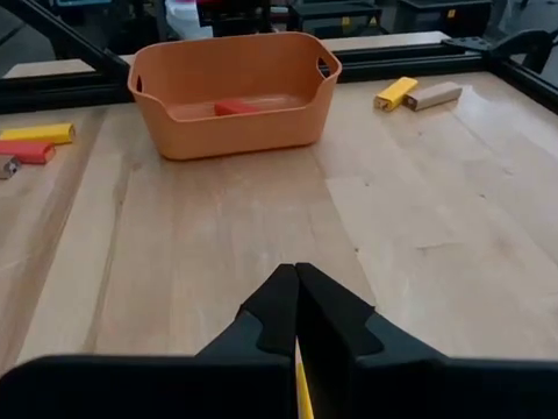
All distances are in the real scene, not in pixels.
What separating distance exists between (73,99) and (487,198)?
19.28 inches

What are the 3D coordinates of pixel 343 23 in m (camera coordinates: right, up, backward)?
(0.339, 0.982, -2.011)

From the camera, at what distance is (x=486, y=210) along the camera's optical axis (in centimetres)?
32.5

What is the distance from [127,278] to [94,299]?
0.03m

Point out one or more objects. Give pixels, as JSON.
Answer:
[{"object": "yellow block", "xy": [302, 389]}]

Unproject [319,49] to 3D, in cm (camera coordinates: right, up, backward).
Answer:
(4.3, 17.5, -41.4)

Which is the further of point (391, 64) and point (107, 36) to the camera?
point (107, 36)

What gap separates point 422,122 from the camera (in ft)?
1.44

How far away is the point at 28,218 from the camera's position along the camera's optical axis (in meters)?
0.32

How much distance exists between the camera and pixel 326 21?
1979 millimetres

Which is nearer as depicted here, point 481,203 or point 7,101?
point 481,203

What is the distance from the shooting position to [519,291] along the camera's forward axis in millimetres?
262

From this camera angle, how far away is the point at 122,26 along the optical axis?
2426mm

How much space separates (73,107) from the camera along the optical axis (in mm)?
479

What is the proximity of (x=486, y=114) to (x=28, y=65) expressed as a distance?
670mm

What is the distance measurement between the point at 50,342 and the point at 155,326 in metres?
0.07

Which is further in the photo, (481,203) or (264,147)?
(264,147)

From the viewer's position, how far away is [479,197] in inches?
13.31
